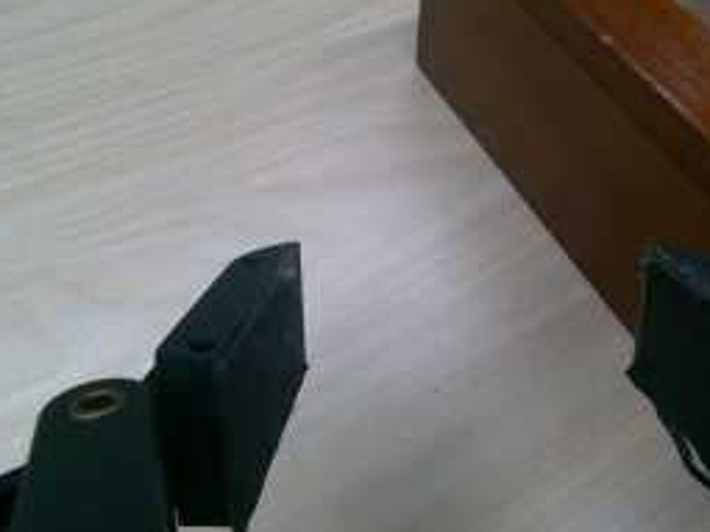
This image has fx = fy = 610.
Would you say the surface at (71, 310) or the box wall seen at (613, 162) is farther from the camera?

surface at (71, 310)

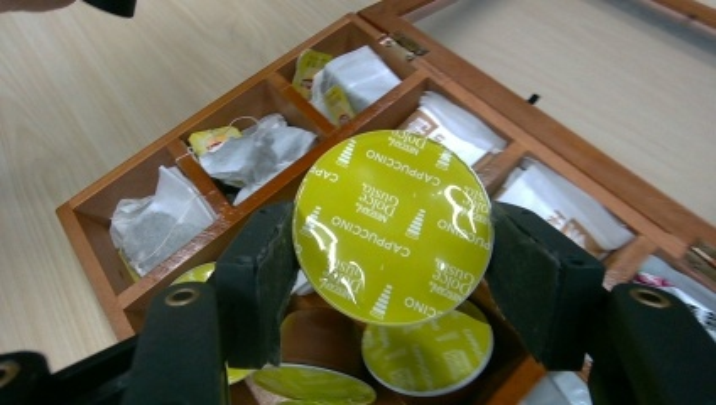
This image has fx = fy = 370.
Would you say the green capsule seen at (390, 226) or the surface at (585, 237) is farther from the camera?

surface at (585, 237)

